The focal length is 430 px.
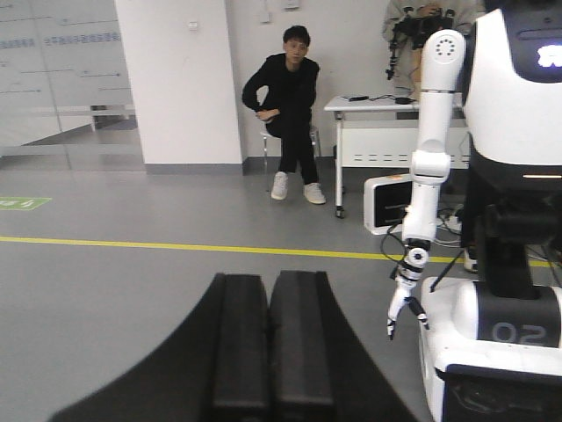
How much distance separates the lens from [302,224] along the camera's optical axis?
2862 millimetres

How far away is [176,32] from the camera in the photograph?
12.095 ft

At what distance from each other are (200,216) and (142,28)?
5.871 ft

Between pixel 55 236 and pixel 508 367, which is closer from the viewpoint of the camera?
pixel 508 367

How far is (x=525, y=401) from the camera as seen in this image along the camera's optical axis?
3.930 ft

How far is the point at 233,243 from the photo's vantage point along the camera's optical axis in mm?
2676

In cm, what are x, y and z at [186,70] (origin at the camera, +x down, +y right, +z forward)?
(-104.8, -72.9, 378.4)

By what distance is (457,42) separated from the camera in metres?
1.08

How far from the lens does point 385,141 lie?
276.2cm

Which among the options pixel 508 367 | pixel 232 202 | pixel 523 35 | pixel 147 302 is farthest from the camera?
pixel 232 202

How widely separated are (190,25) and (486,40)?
3.02 meters

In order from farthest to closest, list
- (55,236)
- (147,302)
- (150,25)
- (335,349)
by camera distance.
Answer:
1. (150,25)
2. (55,236)
3. (147,302)
4. (335,349)

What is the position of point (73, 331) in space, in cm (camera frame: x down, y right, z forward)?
(62.9, -88.7, 196.9)

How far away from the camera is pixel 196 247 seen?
2.66 metres

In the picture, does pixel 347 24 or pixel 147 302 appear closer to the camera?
pixel 147 302

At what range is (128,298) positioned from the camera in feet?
7.16

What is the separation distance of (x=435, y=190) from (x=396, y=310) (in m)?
0.40

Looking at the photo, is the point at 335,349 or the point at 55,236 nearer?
the point at 335,349

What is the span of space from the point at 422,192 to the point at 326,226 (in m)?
1.62

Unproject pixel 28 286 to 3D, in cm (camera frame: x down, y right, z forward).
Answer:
(51.5, -131.2, 237.4)

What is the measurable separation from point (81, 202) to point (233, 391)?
3.89m

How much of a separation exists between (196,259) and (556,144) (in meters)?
1.92

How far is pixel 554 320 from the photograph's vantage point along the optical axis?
3.876ft
